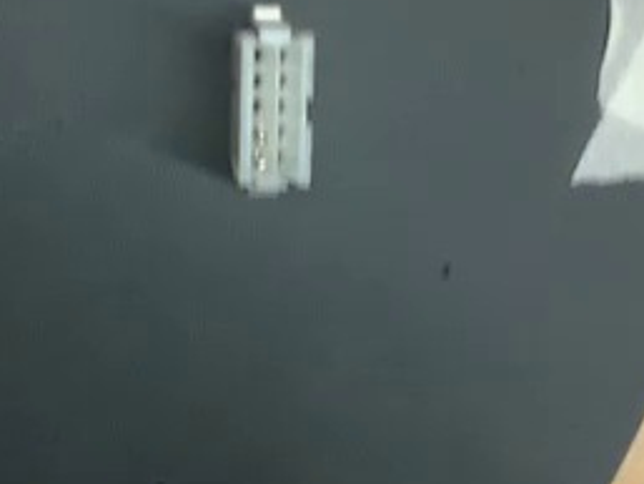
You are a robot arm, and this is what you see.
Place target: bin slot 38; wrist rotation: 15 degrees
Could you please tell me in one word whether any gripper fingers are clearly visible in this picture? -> No
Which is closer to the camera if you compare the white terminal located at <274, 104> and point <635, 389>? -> The white terminal located at <274, 104>
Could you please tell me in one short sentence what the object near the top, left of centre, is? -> It looks like a white plastic connector housing with two rows of small openings.
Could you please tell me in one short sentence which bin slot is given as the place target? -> The place target is bin slot 38.
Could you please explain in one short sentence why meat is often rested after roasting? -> Resting helps the meat keep more of its juices when it is cut.
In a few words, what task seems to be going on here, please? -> Unclear, possibly picking up a connector
